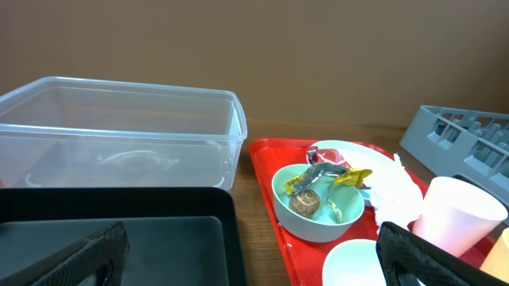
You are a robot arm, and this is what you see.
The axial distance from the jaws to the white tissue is 20.6 cm.
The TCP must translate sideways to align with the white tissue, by 19.0 cm right.
